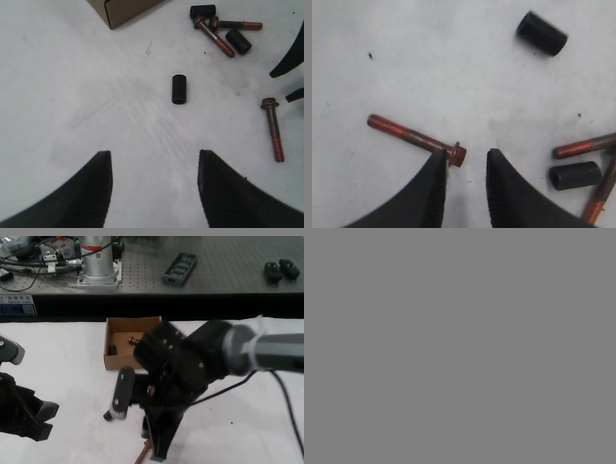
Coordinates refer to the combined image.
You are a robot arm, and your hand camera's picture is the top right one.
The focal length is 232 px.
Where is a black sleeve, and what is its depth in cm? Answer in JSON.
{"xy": [542, 32], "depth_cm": 16.5}
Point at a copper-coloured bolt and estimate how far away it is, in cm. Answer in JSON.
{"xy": [411, 135], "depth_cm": 17.3}
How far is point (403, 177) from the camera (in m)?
0.180
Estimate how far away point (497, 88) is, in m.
0.183
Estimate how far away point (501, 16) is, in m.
0.177
